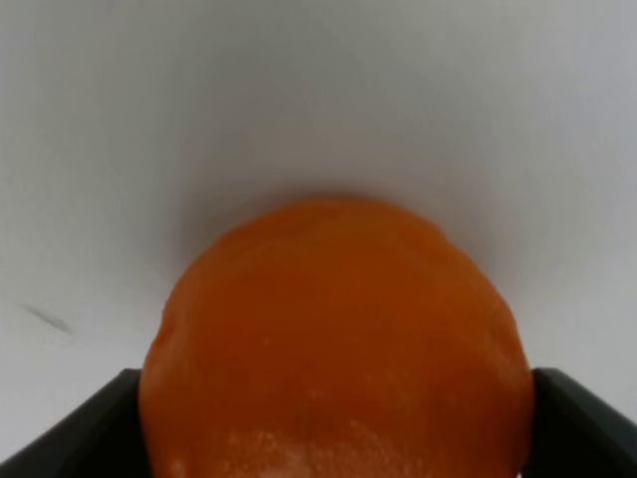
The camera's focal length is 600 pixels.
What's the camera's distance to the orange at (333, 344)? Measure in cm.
8.5 cm
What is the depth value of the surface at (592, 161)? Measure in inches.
4.8 in
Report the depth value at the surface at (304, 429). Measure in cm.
8.2 cm
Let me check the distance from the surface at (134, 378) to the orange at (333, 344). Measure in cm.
4.8 cm
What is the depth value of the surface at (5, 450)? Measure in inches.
6.4 in
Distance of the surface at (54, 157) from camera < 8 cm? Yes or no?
No
